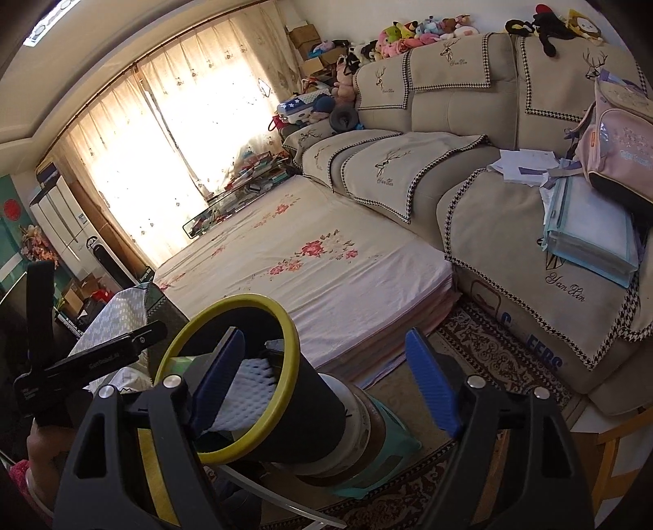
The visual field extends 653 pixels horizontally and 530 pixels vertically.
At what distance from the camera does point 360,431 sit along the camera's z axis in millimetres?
381

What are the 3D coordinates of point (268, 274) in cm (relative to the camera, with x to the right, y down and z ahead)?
(-28.5, 3.7, 126.7)

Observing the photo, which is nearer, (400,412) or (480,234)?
(480,234)

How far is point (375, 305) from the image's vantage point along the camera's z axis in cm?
84.8

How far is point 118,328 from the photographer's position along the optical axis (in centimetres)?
33.9

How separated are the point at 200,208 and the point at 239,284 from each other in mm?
1723

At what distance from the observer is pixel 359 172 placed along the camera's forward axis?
115.7 centimetres

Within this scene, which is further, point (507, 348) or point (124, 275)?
point (124, 275)

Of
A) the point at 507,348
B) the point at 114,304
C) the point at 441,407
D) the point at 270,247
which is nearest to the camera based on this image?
the point at 441,407

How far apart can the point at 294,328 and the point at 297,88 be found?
293.2cm

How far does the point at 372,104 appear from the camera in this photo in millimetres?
1587

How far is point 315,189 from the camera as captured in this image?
6.153ft

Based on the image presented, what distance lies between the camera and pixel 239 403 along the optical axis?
254 millimetres

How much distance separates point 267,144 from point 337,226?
179.4 cm

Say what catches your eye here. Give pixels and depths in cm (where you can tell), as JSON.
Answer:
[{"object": "folder", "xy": [588, 232]}, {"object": "pink backpack", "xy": [620, 147]}, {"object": "beige sofa", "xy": [449, 171], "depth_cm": 77.0}, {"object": "teal stool", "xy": [388, 453], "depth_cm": 42.8}, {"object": "white netting", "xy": [249, 387], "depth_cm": 27.0}]

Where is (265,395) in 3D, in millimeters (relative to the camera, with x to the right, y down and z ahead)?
(-70, 154, 266)

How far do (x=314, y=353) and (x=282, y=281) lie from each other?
45.6cm

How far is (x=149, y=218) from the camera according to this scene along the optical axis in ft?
7.626
